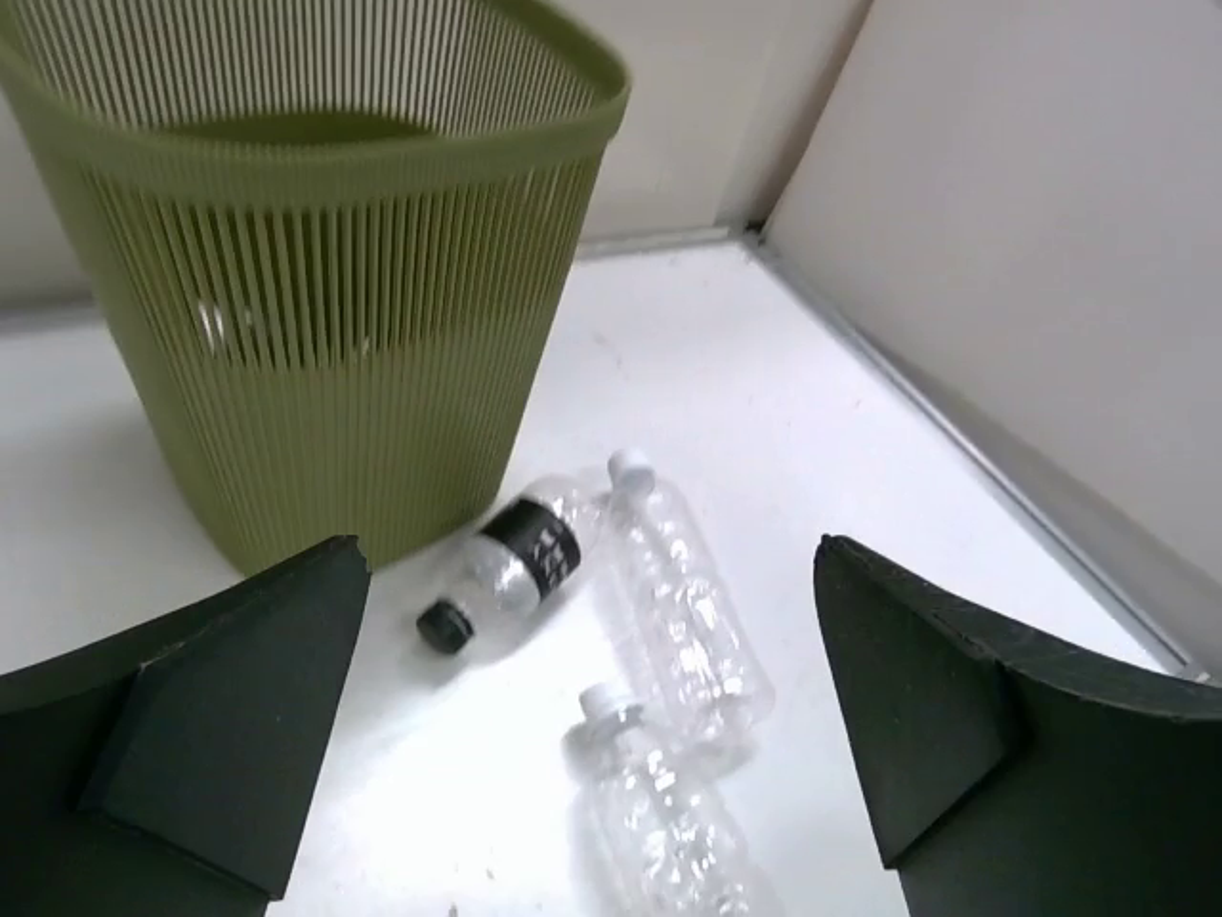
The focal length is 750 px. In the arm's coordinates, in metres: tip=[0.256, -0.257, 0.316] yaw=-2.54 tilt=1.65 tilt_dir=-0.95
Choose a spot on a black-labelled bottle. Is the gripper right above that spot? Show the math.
Black-labelled bottle: pixel (501, 568)
Spot straight below the gripper: below the image
Error right in the image ≈ -0.001 m
Error up in the image ≈ 0.175 m
Image right, in the arm's axes = (cos(yaw), sin(yaw)) = (cos(-2.54), sin(-2.54)) = (-0.824, -0.566)
Image up, in the arm's axes = (-sin(yaw), cos(yaw)) = (0.566, -0.824)
Move = error right × image right + error up × image up = -0.001 × (-0.824, -0.566) + 0.175 × (0.566, -0.824) = (0.100, -0.144) m
Goal = tip + move = (0.256, -0.257) + (0.100, -0.144) = (0.356, -0.401) m
Length of the move = √(0.100² + (-0.144)²) = 0.175 m
Lined up (within 0.02 m)? 0.175 ≥ 0.02, so no
